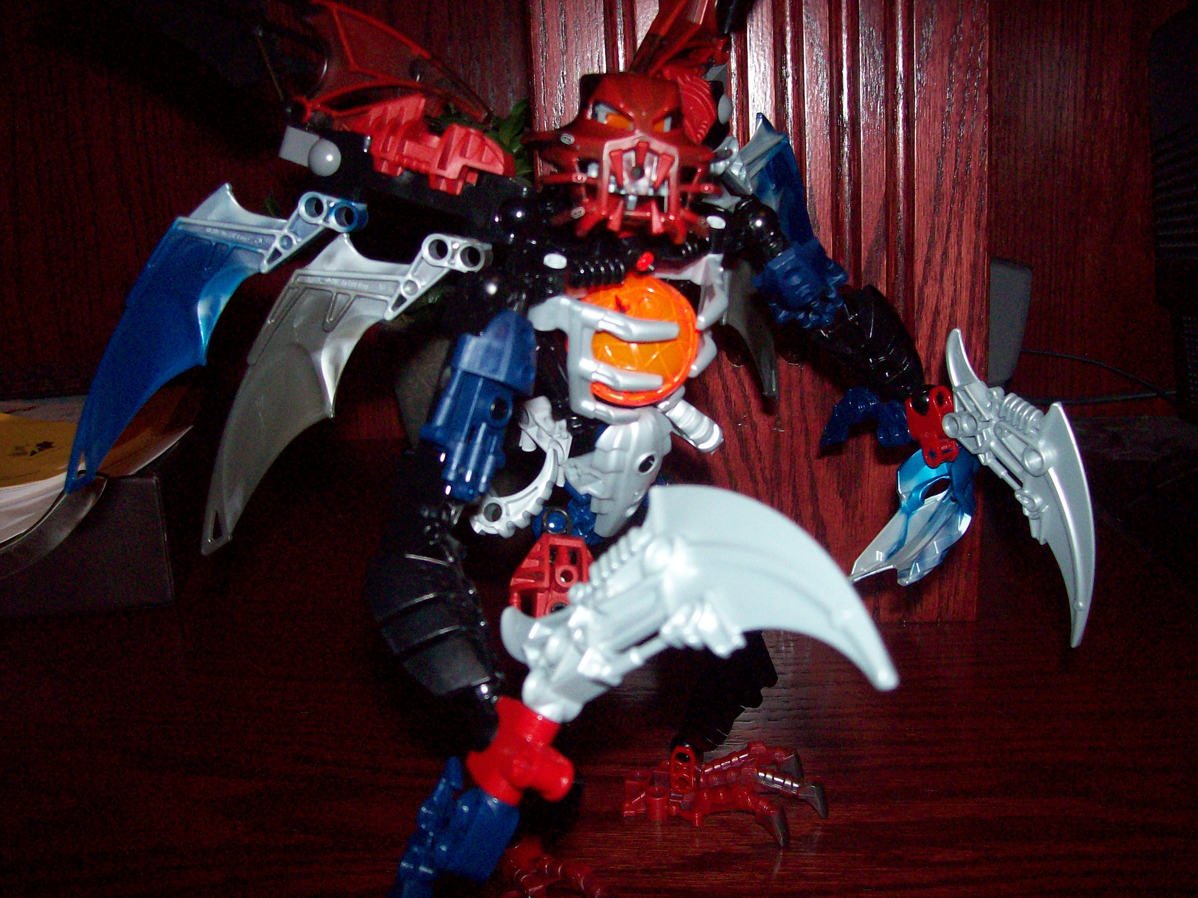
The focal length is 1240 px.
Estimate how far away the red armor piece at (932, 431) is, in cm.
35.6
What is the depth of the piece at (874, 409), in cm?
36.9
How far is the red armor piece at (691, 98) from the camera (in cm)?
35.0
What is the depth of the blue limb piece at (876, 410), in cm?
36.9
